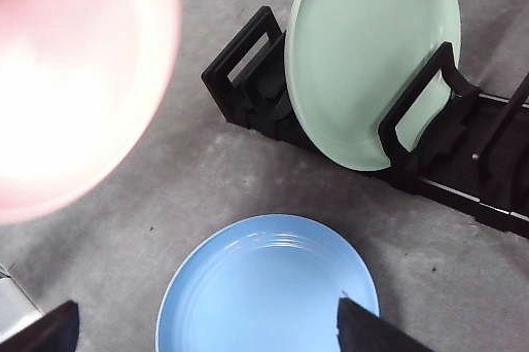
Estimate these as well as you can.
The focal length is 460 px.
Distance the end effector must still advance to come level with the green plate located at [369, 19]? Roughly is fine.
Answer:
32 centimeters
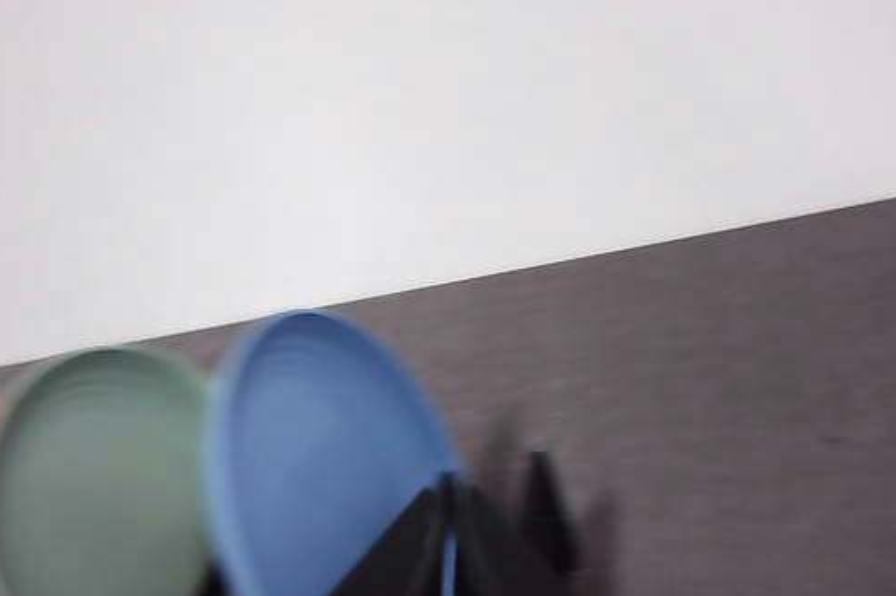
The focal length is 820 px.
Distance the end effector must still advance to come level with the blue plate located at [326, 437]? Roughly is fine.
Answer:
27 centimeters
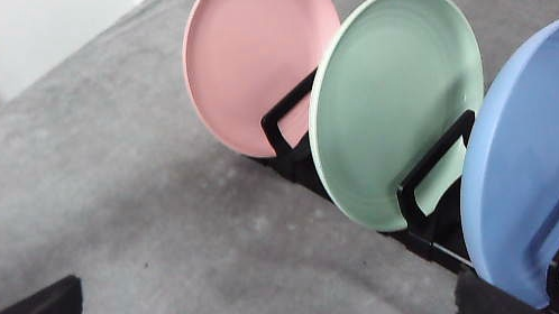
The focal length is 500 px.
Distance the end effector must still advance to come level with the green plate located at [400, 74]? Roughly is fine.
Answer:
33 centimeters
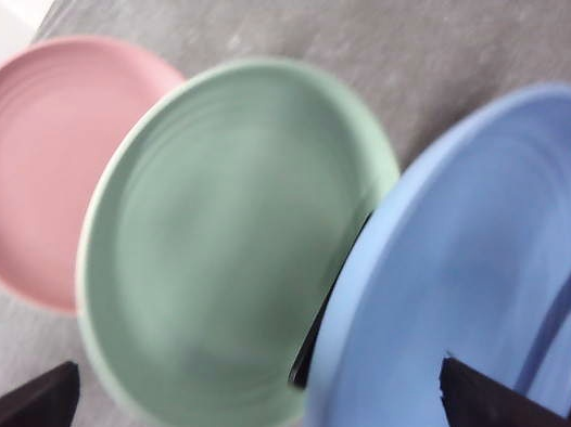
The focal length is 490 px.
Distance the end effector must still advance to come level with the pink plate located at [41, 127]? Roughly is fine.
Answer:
26 centimeters
